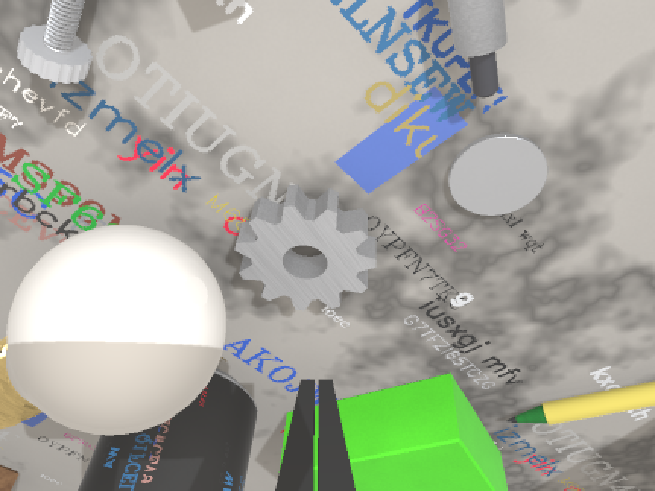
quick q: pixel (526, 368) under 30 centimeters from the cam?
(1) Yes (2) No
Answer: 1
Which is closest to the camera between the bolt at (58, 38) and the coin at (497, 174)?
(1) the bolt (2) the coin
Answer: 1
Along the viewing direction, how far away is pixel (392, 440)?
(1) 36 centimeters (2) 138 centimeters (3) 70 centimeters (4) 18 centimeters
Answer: 4
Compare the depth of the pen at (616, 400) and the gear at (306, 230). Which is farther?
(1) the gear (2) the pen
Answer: 2
